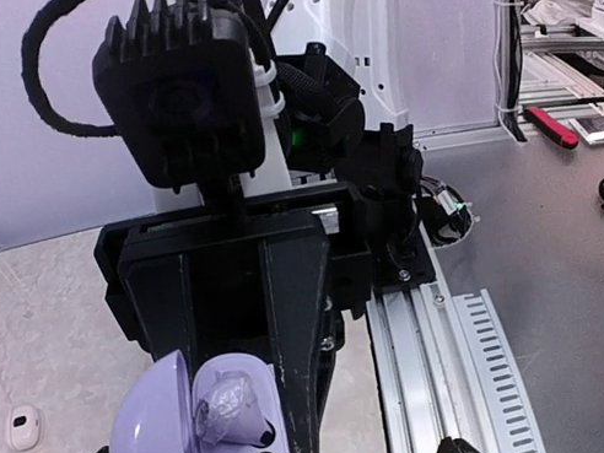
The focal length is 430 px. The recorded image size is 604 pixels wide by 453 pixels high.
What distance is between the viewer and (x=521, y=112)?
0.670 metres

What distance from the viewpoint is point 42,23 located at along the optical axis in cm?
10.3

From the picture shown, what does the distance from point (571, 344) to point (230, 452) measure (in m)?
0.388

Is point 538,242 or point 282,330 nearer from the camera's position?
point 282,330

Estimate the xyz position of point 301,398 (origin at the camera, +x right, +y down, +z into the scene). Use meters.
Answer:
(0.000, 0.044, 0.106)

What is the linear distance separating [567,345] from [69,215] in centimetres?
81.2

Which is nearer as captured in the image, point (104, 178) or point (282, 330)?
point (282, 330)

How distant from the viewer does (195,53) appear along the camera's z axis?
83 millimetres

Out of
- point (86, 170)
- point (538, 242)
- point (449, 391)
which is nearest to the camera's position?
point (449, 391)

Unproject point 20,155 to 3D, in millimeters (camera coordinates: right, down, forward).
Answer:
(-497, -135, 653)

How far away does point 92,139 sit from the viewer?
653 millimetres

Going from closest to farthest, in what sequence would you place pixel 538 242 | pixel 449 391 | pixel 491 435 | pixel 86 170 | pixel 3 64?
pixel 491 435
pixel 449 391
pixel 538 242
pixel 3 64
pixel 86 170

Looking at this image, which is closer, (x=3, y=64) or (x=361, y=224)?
(x=361, y=224)

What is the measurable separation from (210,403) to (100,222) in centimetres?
76.9

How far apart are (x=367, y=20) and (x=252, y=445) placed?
0.366m

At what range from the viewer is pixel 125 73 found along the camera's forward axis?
8.3cm

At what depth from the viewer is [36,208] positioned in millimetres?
727

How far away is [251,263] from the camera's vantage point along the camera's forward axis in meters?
0.140

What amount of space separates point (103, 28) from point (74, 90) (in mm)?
115

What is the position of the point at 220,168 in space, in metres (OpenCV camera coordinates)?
(-0.022, -0.016, 0.114)

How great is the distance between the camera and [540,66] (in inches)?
32.37

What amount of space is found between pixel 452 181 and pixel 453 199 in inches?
1.86

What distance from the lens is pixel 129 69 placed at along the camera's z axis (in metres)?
0.082
